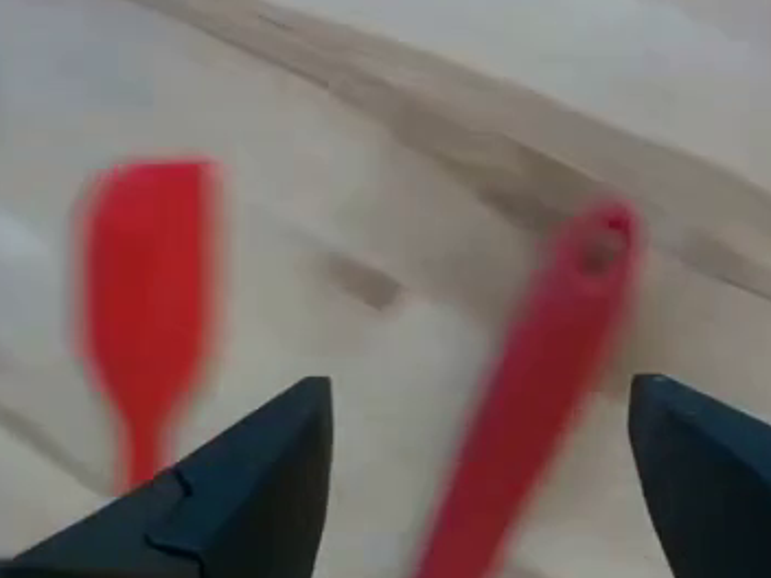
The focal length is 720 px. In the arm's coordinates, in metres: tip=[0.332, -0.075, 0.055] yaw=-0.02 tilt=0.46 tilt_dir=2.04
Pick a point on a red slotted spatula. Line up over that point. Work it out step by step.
Red slotted spatula: at (520, 423)
Going straight down, the gripper lands at: (531, 385)
Gap right in the image ≈ -0.003 m
Gap up in the image ≈ -0.009 m
Image right, in the arm's axes = (cos(yaw), sin(yaw)) = (cos(-0.02), sin(-0.02)) = (1.000, -0.020)
Image up, in the arm's axes = (-sin(yaw), cos(yaw)) = (0.020, 1.000)
Move = gap right × image right + gap up × image up = -0.003 × (1.000, -0.020) + (-0.009) × (0.020, 1.000) = (-0.003, -0.009) m
Goal = tip + move = (0.332, -0.075) + (-0.003, -0.009) = (0.329, -0.084) m
Length of the move = √((-0.003)² + (-0.009)²) = 0.009 m
Lined up before the move (within 0.02 m)? 0.009 < 0.02, so yes
